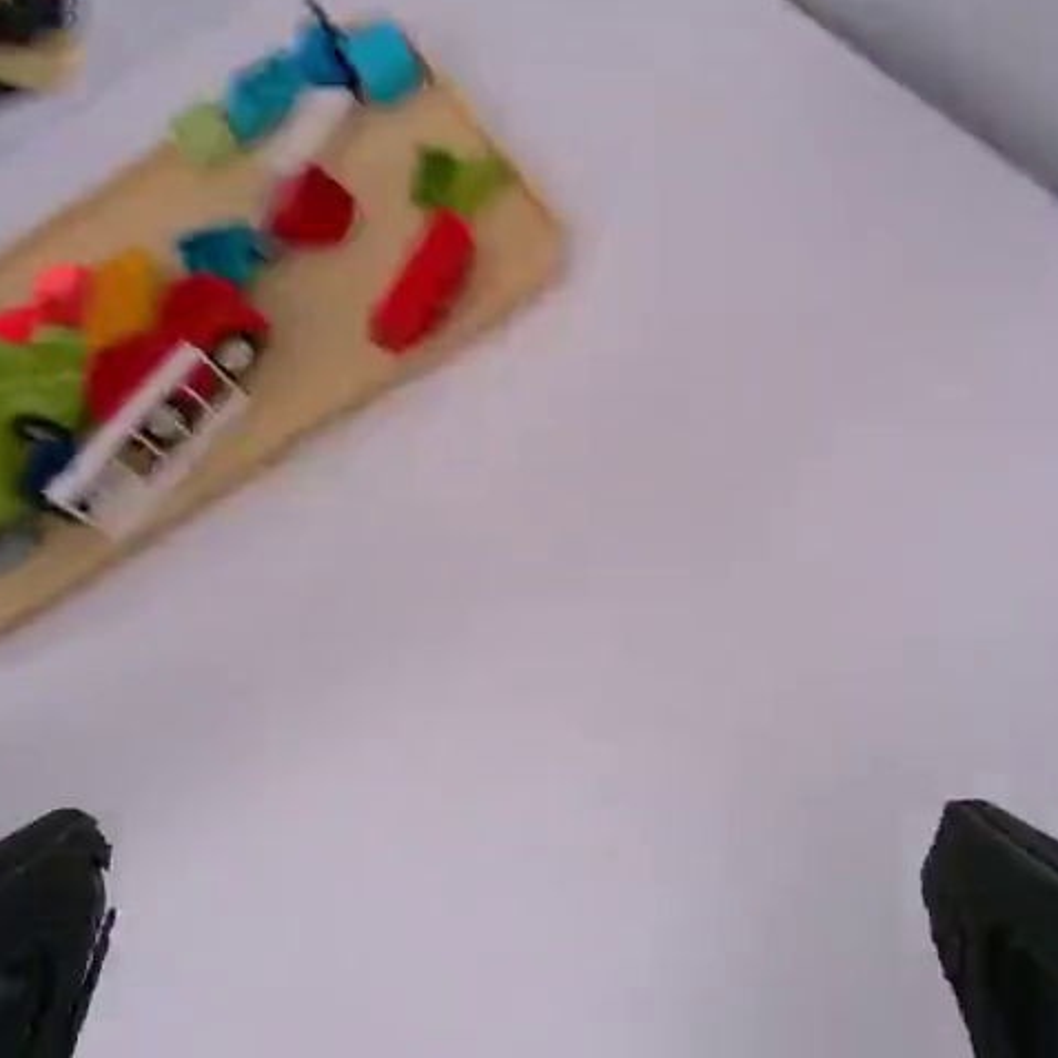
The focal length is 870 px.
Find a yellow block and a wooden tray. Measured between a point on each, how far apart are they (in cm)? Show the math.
Yellow block: pixel (125, 291), depth ≈ 47.3 cm
Wooden tray: pixel (322, 369), depth ≈ 43.6 cm
Offset across the image ≈ 12.7 cm
Depth offset = 47.3 - 43.6 = 3.7 cm
Distance = √(offset across the image² + depth offset²) = √(12.7² + 3.7²) = 13.2 cm
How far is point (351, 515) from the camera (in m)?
0.397
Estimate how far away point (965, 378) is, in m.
0.337
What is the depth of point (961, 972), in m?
0.088
